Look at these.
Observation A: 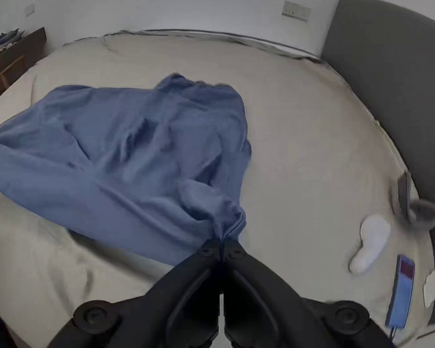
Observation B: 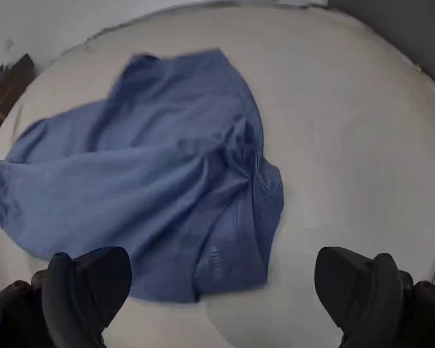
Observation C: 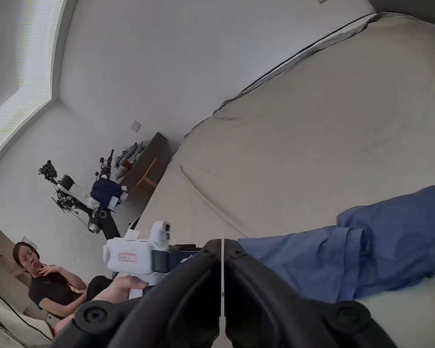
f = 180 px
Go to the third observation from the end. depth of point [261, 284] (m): 0.065
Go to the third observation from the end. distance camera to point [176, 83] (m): 0.413
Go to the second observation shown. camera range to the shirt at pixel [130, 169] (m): 0.190
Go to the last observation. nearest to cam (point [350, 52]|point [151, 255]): point [151, 255]
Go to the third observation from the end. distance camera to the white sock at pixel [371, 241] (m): 0.231
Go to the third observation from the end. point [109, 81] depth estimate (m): 0.477
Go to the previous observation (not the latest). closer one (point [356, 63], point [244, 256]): point [244, 256]
